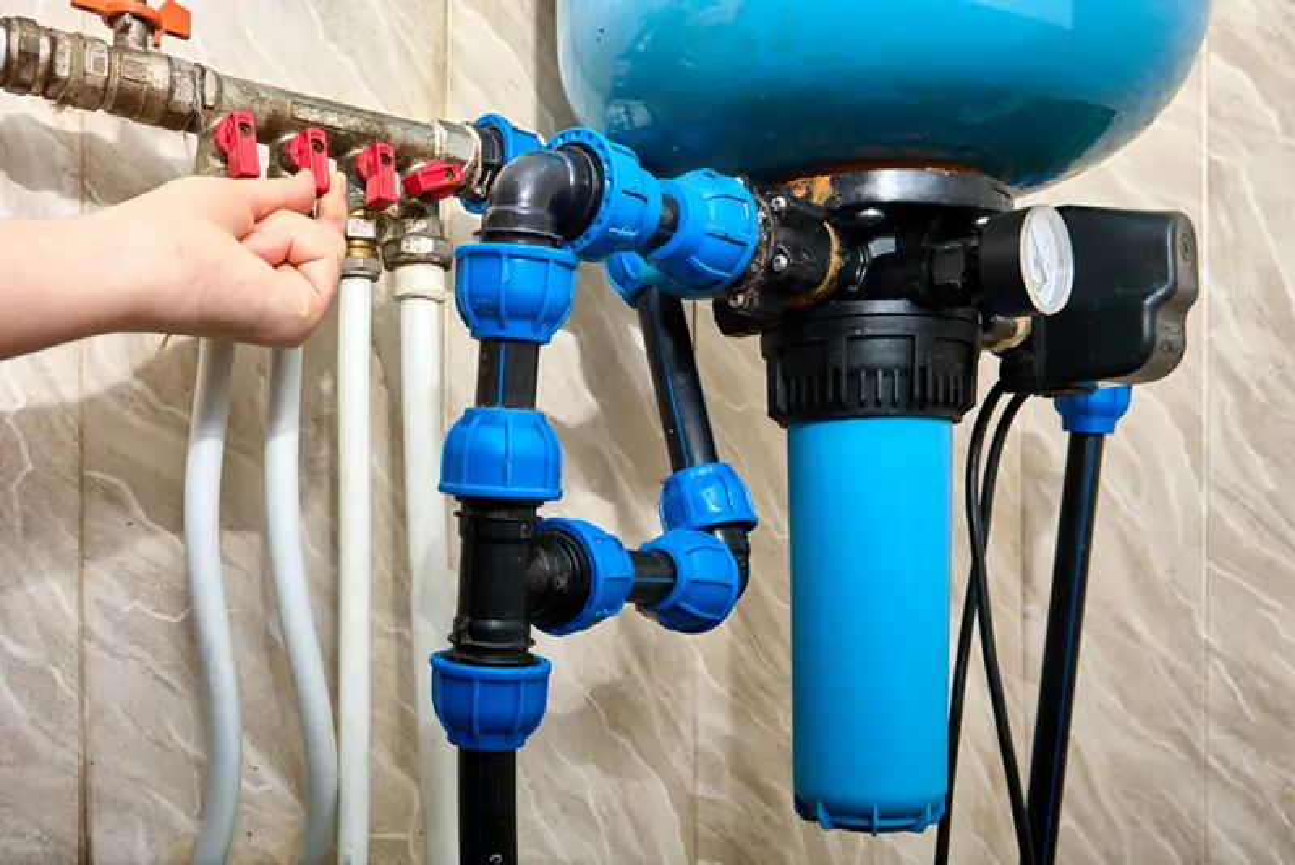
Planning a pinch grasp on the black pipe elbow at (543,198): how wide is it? 2.1 inches
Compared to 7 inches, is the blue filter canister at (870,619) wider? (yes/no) no
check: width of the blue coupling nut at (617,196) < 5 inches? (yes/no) yes
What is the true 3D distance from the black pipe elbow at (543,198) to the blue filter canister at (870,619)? 12.9 inches
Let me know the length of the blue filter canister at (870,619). 9.8 inches
